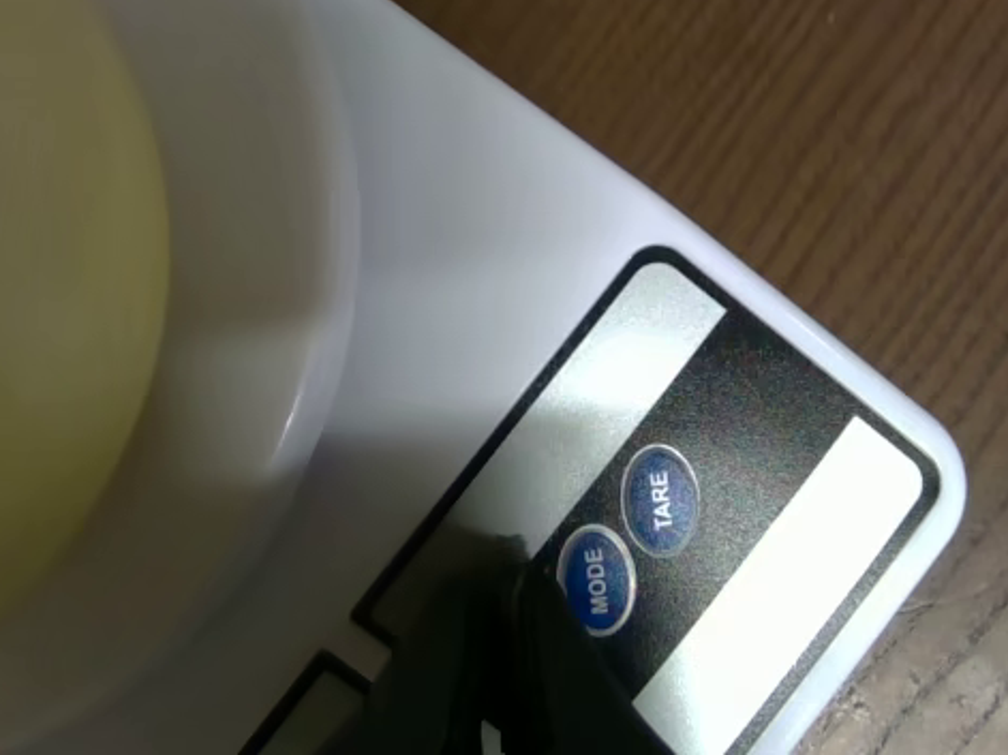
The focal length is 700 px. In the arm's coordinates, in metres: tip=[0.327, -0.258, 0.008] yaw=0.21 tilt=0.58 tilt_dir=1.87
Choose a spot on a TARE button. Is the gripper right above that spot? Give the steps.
TARE button: at (658, 480)
Spot straight below the gripper: (493, 614)
Offset right in the picture ≈ 0.022 m
Offset up in the picture ≈ 0.019 m
Picture right, in the arm's axes = (cos(yaw), sin(yaw)) = (cos(0.21), sin(0.21)) = (0.978, 0.208)
Picture up, in the arm's axes = (-sin(yaw), cos(yaw)) = (-0.208, 0.978)
Move = offset right * picture right + offset up * picture up = 0.022 * (0.978, 0.208) + 0.019 * (-0.208, 0.978) = (0.018, 0.023) m
Goal = tip + move = (0.327, -0.258) + (0.018, 0.023) = (0.345, -0.235) m
Distance to move = sqrt(0.018^2 + 0.023^2) = 0.029 m
Lined up (within 0.02 m)? 0.029 >= 0.02, so no
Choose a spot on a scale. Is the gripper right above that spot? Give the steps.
Scale: at (602, 405)
Spot straight below the gripper: (493, 614)
Offset right in the picture ≈ 0.015 m
Offset up in the picture ≈ 0.028 m
Picture right, in the arm's axes = (cos(yaw), sin(yaw)) = (cos(0.21), sin(0.21)) = (0.978, 0.208)
Picture up, in the arm's axes = (-sin(yaw), cos(yaw)) = (-0.208, 0.978)
Move = offset right * picture right + offset up * picture up = 0.015 * (0.978, 0.208) + 0.028 * (-0.208, 0.978) = (0.009, 0.031) m
Goal = tip + move = (0.327, -0.258) + (0.009, 0.031) = (0.336, -0.227) m
Distance to move = sqrt(0.009^2 + 0.031^2) = 0.032 m
Lined up (within 0.02 m)? 0.032 >= 0.02, so no
